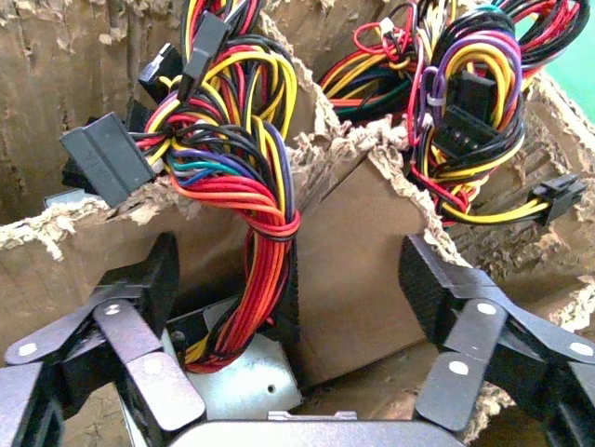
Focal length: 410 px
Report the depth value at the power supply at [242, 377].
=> 21.1cm
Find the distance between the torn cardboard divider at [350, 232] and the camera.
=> 17.8cm
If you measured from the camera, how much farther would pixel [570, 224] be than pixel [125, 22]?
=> 2.4cm
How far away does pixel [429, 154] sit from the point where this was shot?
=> 16.6cm
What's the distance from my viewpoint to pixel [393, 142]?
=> 16.7cm
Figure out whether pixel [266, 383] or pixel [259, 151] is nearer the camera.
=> pixel [259, 151]
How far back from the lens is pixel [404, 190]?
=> 15.9cm
